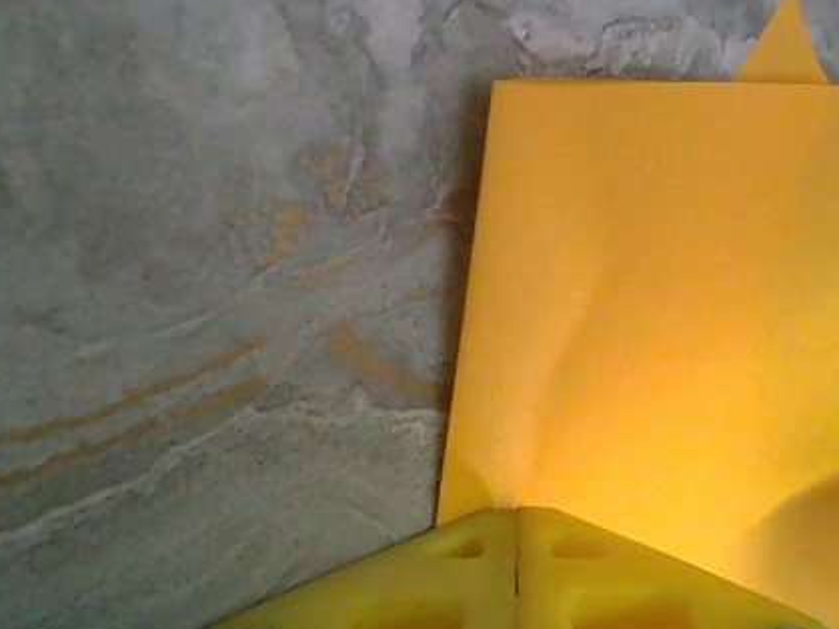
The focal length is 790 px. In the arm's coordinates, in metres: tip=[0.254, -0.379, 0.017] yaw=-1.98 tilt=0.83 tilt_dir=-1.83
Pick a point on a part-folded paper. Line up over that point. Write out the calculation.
Part-folded paper: pixel (693, 299)
Where the gripper would land: (500, 546)
Error right in the picture ≈ 0.030 m
Error up in the picture ≈ 0.025 m
Picture right, in the arm's axes = (cos(yaw), sin(yaw)) = (cos(-1.98), sin(-1.98)) = (-0.398, -0.917)
Picture up, in the arm's axes = (-sin(yaw), cos(yaw)) = (0.917, -0.398)
Move = error right × picture right + error up × picture up = 0.030 × (-0.398, -0.917) + 0.025 × (0.917, -0.398) = (0.011, -0.037) m
New position = tip + move = (0.254, -0.379) + (0.011, -0.037) = (0.265, -0.416) m
Length of the move = √(0.011² + (-0.037)²) = 0.039 m
Lined up already (within 0.02 m)? 0.039 ≥ 0.02, so no
